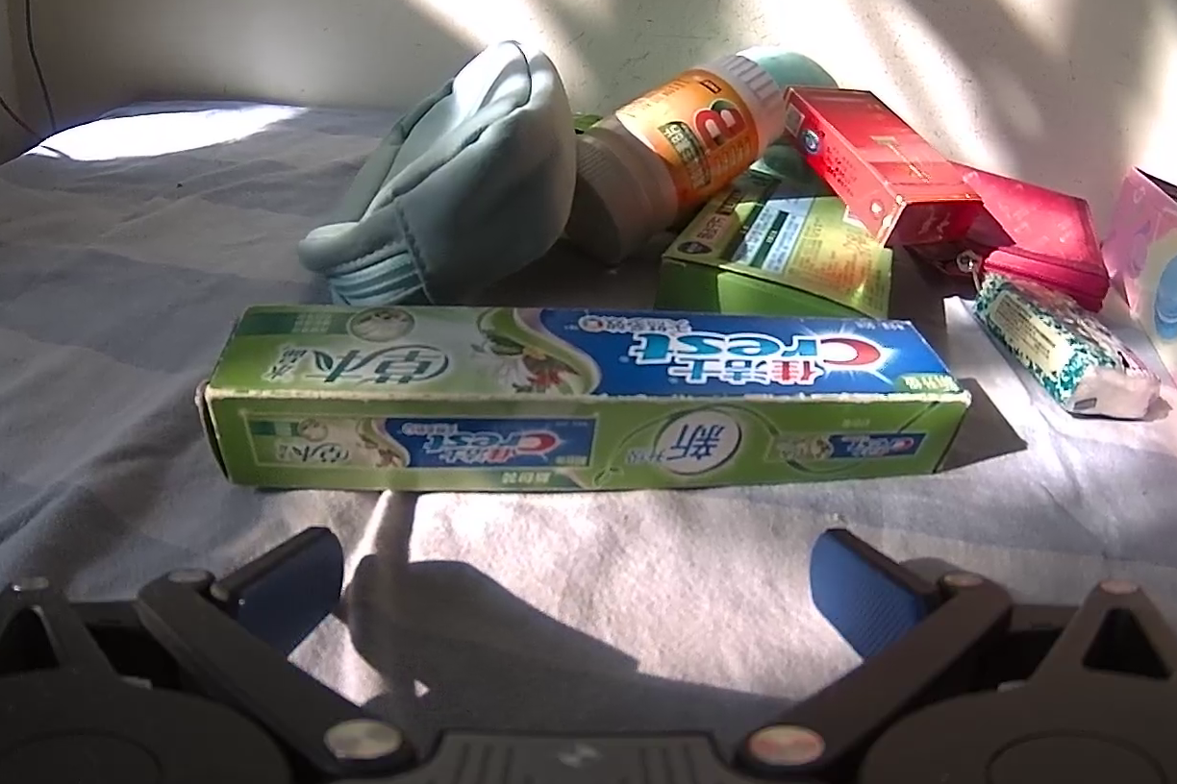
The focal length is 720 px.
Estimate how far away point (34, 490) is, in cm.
15.9
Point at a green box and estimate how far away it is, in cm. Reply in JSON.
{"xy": [311, 397], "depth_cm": 15.8}
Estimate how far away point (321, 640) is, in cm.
13.9
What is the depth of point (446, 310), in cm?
19.0
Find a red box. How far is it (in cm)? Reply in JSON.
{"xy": [877, 163], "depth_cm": 26.8}
